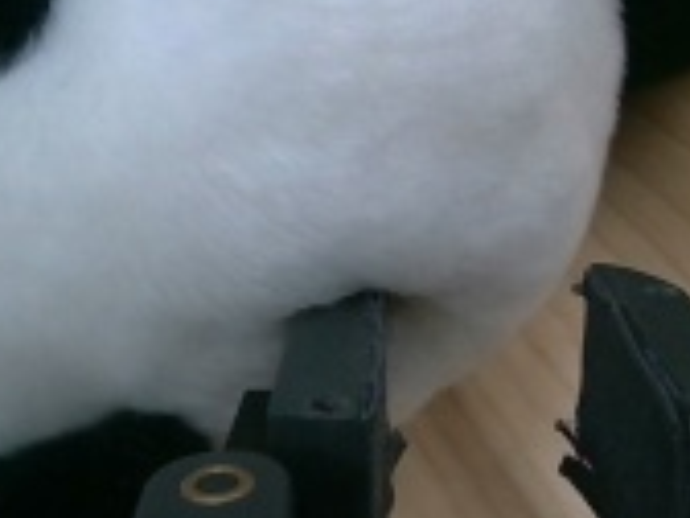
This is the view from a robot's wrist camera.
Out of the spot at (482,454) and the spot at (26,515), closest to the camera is the spot at (26,515).
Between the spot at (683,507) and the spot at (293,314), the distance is 39 mm.
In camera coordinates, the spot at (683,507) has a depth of 71 mm.
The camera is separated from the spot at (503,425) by 146 mm.
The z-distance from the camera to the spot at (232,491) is 68 mm.
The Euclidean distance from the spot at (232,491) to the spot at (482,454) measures 84 mm.
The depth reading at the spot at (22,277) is 105 mm.
